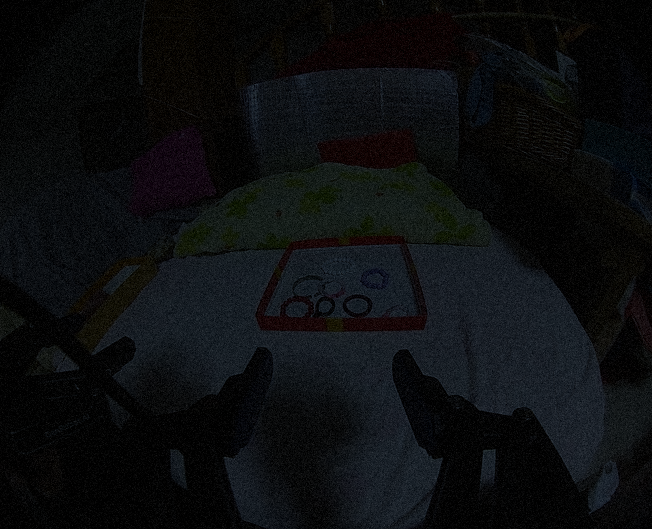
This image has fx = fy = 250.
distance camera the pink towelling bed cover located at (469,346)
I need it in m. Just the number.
0.322
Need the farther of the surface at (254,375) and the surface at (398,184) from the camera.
surface at (398,184)
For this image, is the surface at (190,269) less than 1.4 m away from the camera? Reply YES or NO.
YES.
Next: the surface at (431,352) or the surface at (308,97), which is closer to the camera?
surface at (431,352)
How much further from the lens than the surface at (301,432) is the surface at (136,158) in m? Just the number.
0.635
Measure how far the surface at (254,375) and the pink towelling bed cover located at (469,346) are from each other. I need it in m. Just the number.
0.333
